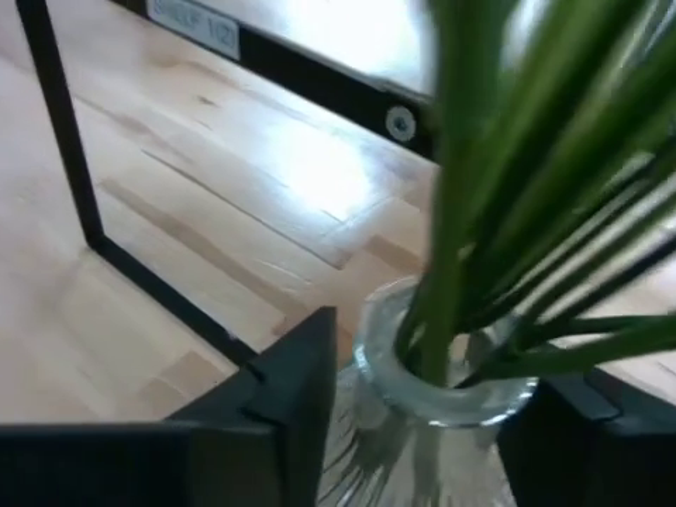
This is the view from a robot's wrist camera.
Quick one: depth of the point at (562,213) in metres? Answer in JSON.
Answer:
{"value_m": 0.058}
Determine whether the point at (109,396) or the point at (278,309) is closer to the camera. Answer in JSON.
Answer:
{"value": "point at (109,396)"}
Please tell me the depth of the point at (28,213) as seen from the camera. In metres, please. Answer in JSON.
Answer:
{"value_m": 0.268}
Can you tell if the point at (276,214) is closer to the camera than the point at (80,293)? Answer in JSON.
Answer:
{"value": false}
Calculate the distance from the point at (28,213) to the point at (276,214). In metres, please. Answer in JSON.
Answer:
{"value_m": 0.137}
